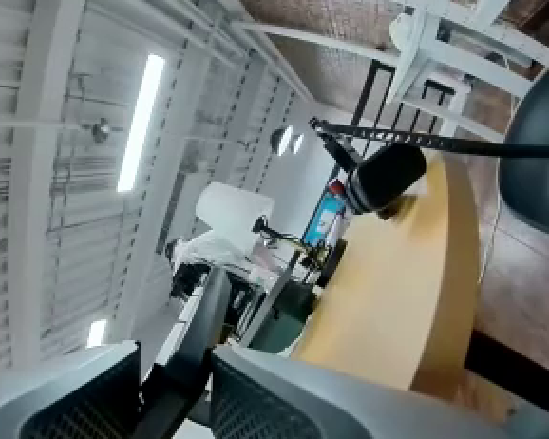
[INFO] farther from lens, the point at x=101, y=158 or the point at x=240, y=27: the point at x=240, y=27
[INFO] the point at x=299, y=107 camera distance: 15.7 feet
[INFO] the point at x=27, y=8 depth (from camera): 3.9 feet
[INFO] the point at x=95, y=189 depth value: 8.4 feet
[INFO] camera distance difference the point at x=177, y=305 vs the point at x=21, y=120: 11.3 feet
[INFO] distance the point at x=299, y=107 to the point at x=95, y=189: 11.7 feet
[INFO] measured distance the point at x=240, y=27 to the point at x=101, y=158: 7.0 feet
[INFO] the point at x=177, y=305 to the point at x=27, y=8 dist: 15.1 feet
